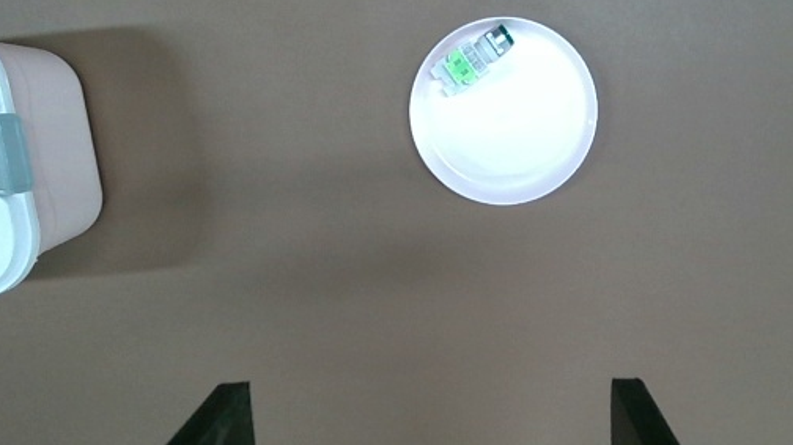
Question: Suppose the fingers open to 10 centimeters. Is the pale pink plate at (516, 129) too wide to slip between them? Return a boolean.
Answer: True

Question: Using the wrist camera's axes, express the position of the pale pink plate at (516, 129) relative to the small green-and-silver component at (469, 62) as left/right, up/down and forward/back distances.
Answer: 4.7 centimeters to the right, then 6.2 centimeters down, then 3.5 centimeters forward.

